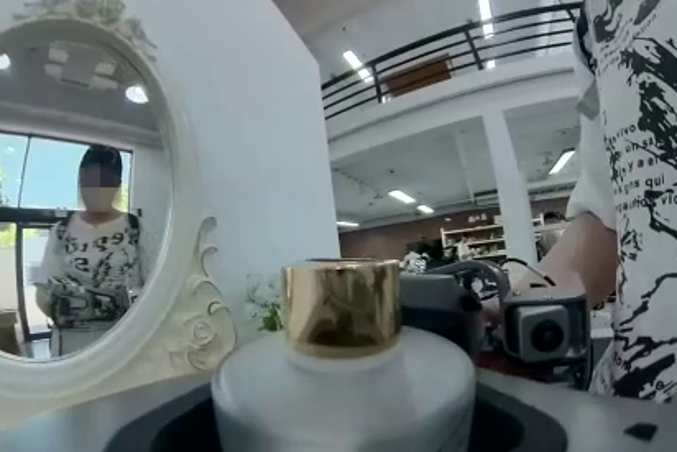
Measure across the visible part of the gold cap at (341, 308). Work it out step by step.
True size ≈ 3.1 cm
Opposite edges: (341, 260), (341, 357)
Size in pixels = 357 − 260 = 97 px
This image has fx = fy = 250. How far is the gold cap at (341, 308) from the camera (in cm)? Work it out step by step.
Distance from the camera = focal length × true size / size in pixels = 250 × 3.1 / 97 = 8.0 cm
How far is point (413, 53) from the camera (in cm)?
284.1
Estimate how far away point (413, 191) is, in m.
5.067
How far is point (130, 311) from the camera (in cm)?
33.5
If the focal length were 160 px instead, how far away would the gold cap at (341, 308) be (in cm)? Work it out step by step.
Distance from the camera = focal length × true size / size in pixels = 160 × 3.1 / 97 = 5.1 cm
